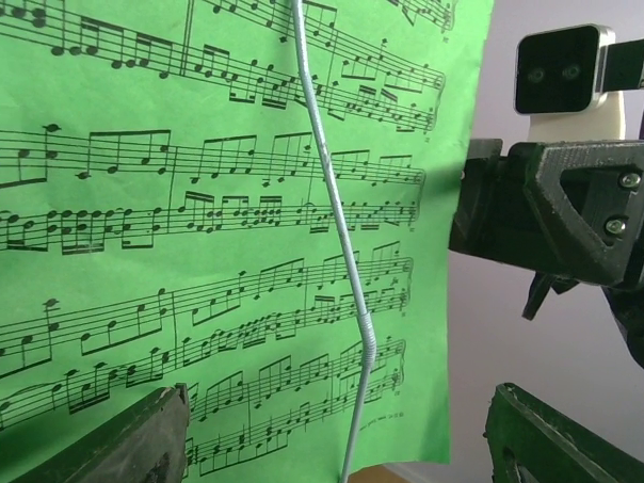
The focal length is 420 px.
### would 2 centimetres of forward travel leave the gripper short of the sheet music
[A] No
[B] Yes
B

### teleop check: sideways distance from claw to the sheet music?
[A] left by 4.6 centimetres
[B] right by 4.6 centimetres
A

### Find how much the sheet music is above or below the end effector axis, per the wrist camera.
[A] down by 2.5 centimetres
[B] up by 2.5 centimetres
B

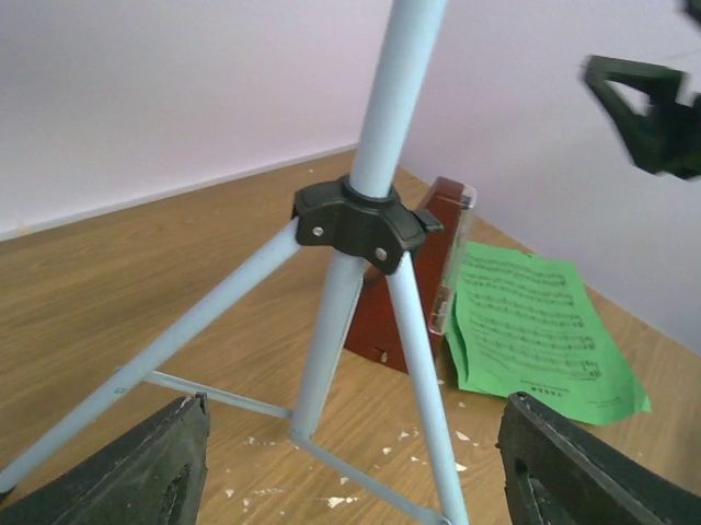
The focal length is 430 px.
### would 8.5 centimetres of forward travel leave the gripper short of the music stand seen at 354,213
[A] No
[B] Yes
B

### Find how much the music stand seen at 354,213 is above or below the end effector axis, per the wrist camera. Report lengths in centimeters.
up by 1.2 centimetres

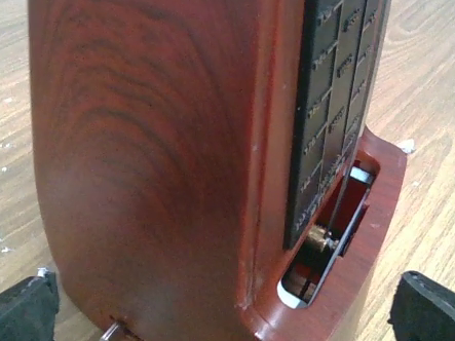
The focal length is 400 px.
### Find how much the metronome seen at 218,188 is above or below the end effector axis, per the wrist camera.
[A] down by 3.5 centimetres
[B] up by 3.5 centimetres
B

